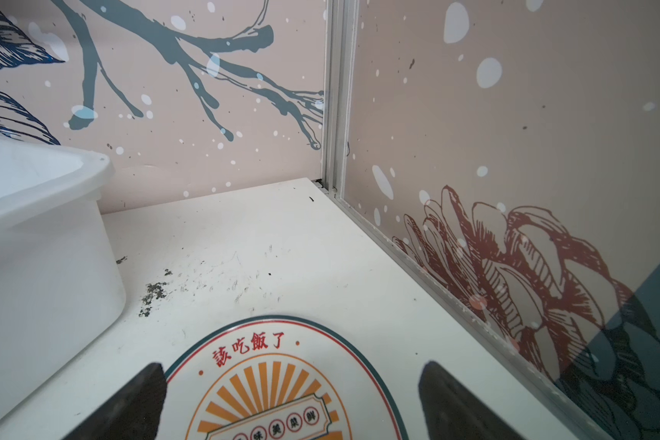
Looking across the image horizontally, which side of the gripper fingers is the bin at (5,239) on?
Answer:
Left
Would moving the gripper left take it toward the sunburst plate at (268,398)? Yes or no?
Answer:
Yes
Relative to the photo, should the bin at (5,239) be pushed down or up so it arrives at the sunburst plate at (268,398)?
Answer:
Down
